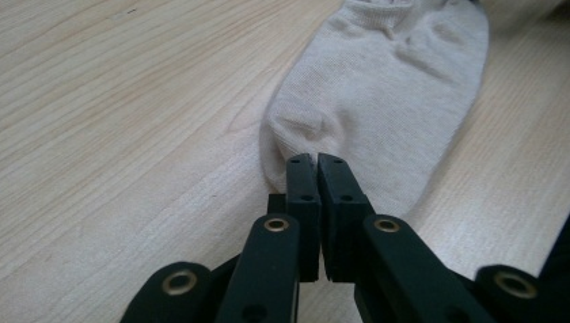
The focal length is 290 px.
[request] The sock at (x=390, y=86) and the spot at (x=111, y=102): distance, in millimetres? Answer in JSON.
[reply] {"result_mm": 142}
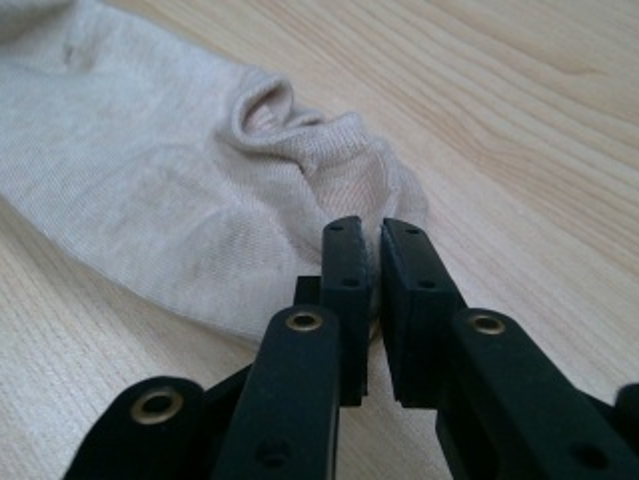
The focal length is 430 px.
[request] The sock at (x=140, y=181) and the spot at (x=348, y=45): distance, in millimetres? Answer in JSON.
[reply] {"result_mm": 109}
